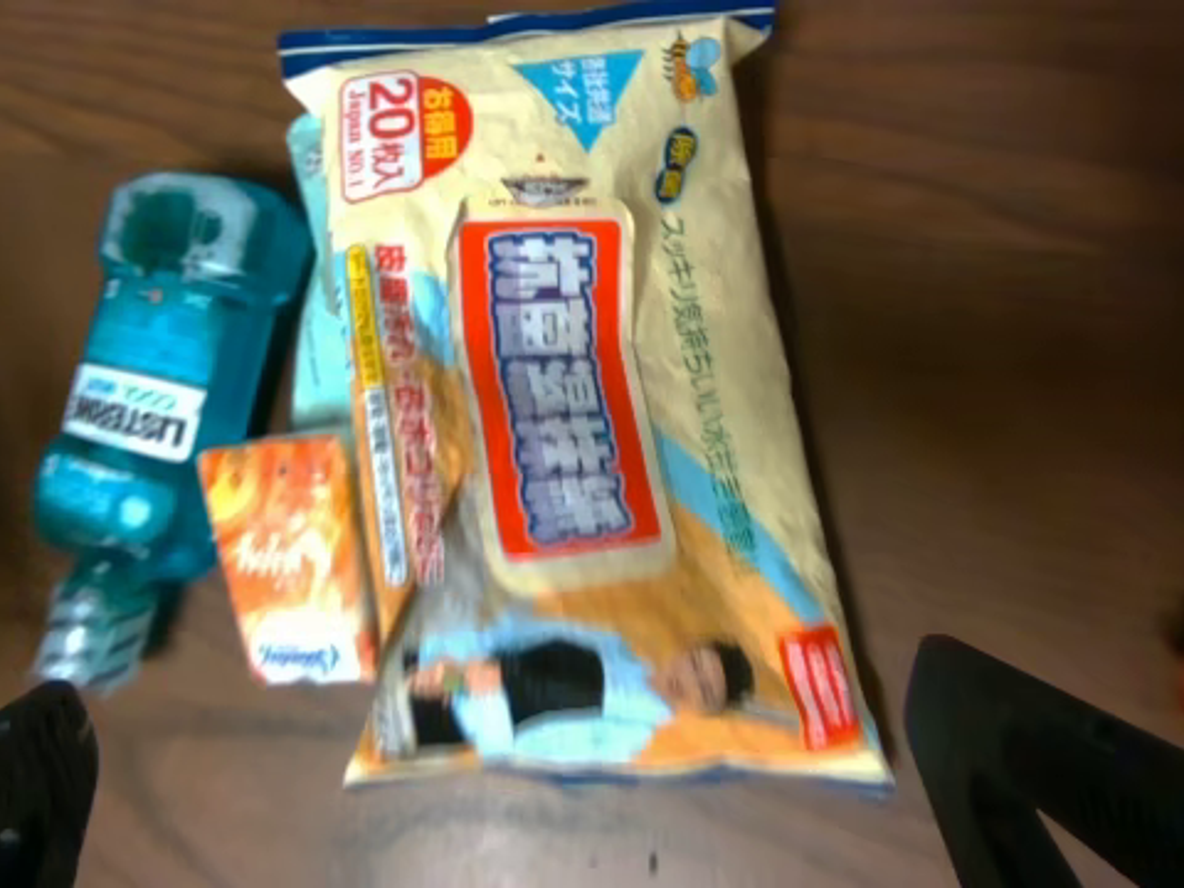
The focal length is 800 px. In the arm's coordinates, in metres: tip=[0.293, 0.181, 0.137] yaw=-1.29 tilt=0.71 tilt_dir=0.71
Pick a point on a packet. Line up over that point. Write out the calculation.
Packet: pixel (617, 642)
Where the gripper would land: (613, 676)
Gap right in the picture ≈ 0.001 m
Gap up in the picture ≈ 0.007 m
Picture right, in the arm's axes = (cos(yaw), sin(yaw)) = (cos(-1.29), sin(-1.29)) = (0.277, -0.961)
Picture up, in the arm's axes = (-sin(yaw), cos(yaw)) = (0.961, 0.277)
Move = gap right · picture right + gap up · picture up = 0.001 · (0.277, -0.961) + 0.007 · (0.961, 0.277) = (0.007, 0.001) m
New position = tip + move = (0.293, 0.181) + (0.007, 0.001) = (0.300, 0.182) m
Distance to move = √(0.007² + 0.001²) = 0.007 m
Lined up already (within 0.02 m)? 0.007 < 0.02, so yes
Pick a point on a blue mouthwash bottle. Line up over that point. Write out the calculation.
Blue mouthwash bottle: pixel (205, 238)
Where the gripper would land: (613, 676)
Gap right in the picture ≈ -0.129 m
Gap up in the picture ≈ 0.130 m
Picture right, in the arm's axes = (cos(yaw), sin(yaw)) = (cos(-1.29), sin(-1.29)) = (0.277, -0.961)
Picture up, in the arm's axes = (-sin(yaw), cos(yaw)) = (0.961, 0.277)
Move = gap right · picture right + gap up · picture up = -0.129 · (0.277, -0.961) + 0.130 · (0.961, 0.277) = (0.089, 0.160) m
New position = tip + move = (0.293, 0.181) + (0.089, 0.160) = (0.382, 0.341) m
Distance to move = √(0.089² + 0.160²) = 0.183 m
Lined up already (within 0.02 m)? 0.183 ≥ 0.02, so no
